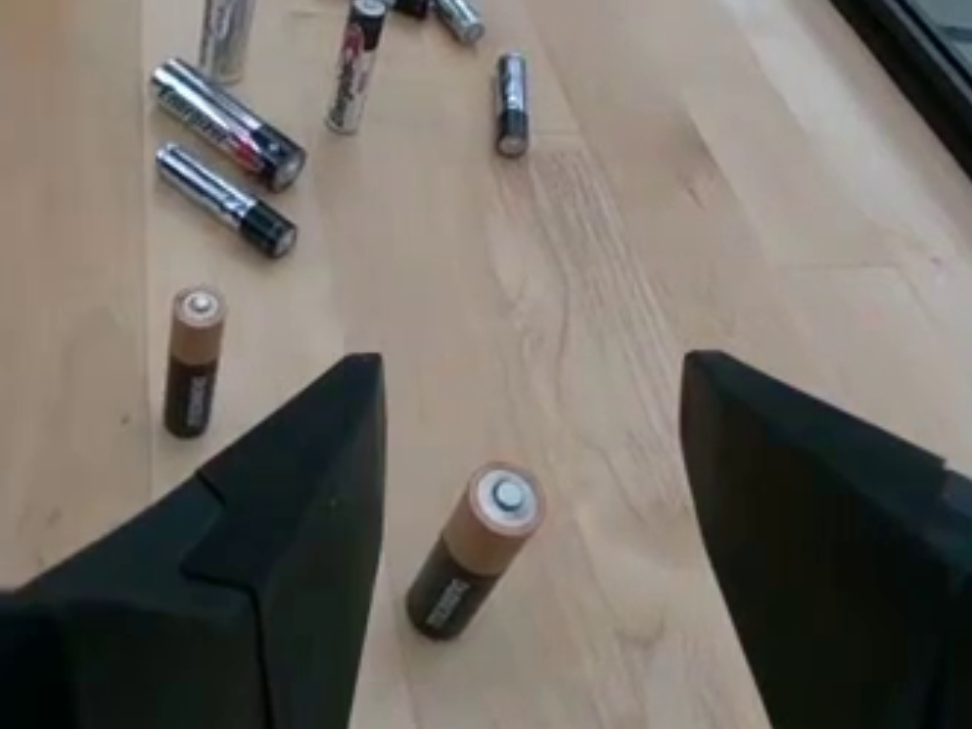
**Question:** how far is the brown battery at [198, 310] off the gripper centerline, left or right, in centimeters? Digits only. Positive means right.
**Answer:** -5.7

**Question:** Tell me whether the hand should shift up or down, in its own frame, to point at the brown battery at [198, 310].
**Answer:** down

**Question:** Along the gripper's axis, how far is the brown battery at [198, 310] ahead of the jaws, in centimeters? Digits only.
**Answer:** 6.9

